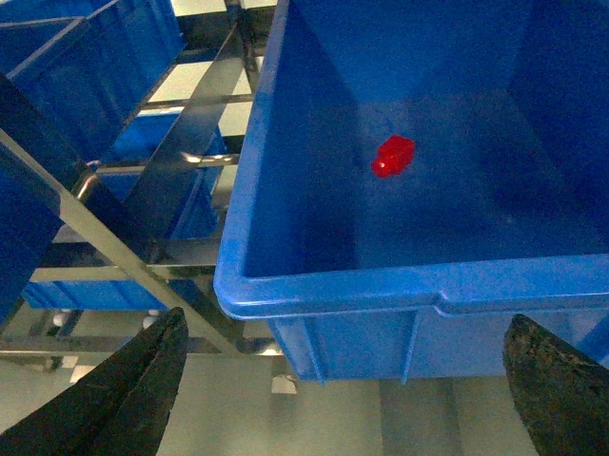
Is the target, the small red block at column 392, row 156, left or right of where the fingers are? right
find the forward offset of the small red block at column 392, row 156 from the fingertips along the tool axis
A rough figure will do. roughly 40 cm
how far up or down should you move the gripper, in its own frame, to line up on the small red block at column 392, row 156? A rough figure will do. down 9 cm
